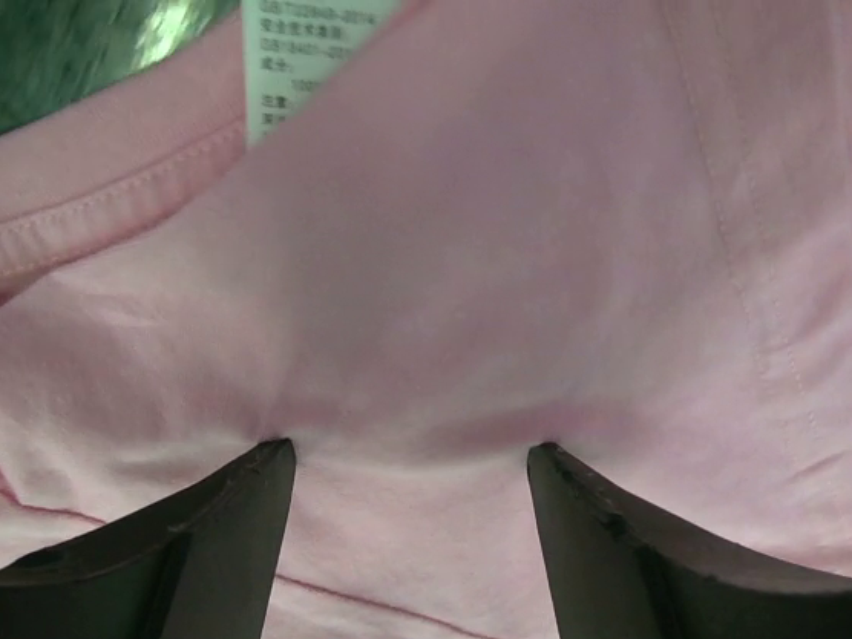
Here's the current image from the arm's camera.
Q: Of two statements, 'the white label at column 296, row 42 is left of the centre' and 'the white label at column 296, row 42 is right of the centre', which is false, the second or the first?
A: The second.
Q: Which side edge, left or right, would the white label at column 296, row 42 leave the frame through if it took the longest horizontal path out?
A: Right.
